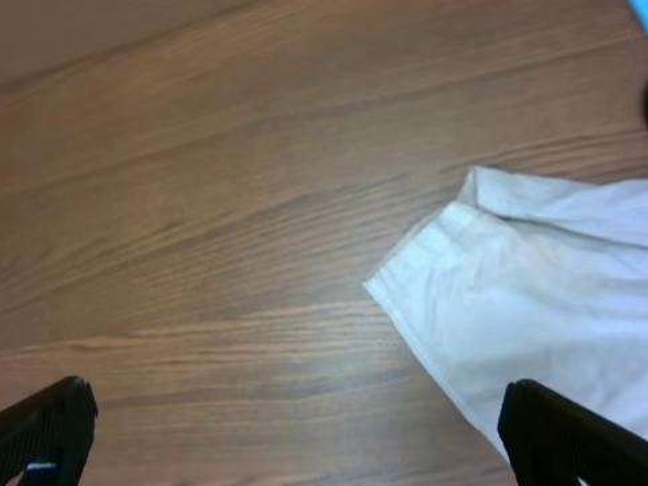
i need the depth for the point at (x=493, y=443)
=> It's roughly 39.6 cm from the lens.
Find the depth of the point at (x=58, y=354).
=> Around 50.9 cm.
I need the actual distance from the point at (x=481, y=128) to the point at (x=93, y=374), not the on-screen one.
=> approx 50.5 cm
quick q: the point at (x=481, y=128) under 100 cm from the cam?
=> yep
